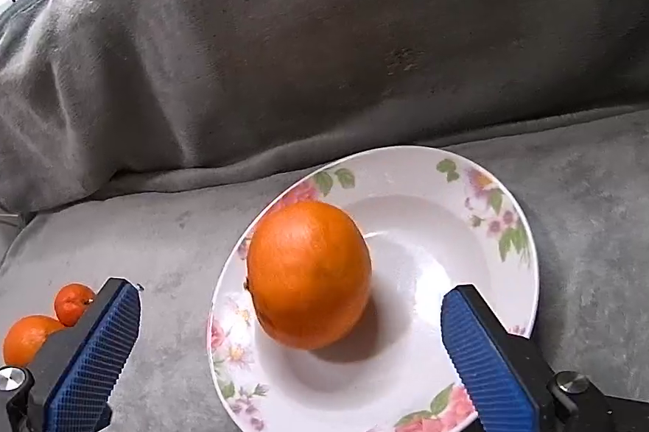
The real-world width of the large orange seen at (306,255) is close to 57 mm.
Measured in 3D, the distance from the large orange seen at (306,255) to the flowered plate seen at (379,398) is 81 mm.
